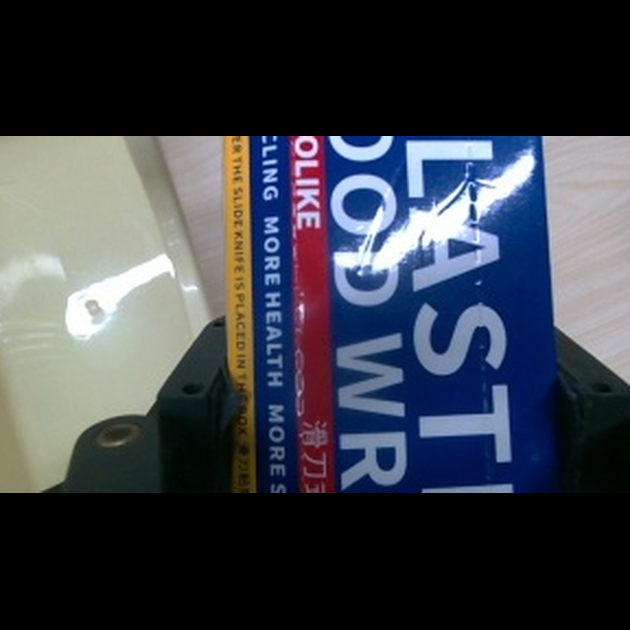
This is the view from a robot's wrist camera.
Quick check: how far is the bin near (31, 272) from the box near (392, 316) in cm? 32.5 cm
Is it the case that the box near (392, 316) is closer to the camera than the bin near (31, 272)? yes
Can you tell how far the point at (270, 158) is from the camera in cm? 8.2 cm
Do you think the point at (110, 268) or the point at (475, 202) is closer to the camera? the point at (475, 202)
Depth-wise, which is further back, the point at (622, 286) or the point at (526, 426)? the point at (622, 286)
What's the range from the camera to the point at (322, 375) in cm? 7.9 cm
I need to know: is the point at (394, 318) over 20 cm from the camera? no
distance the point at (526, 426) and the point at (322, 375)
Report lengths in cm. 3.5 cm
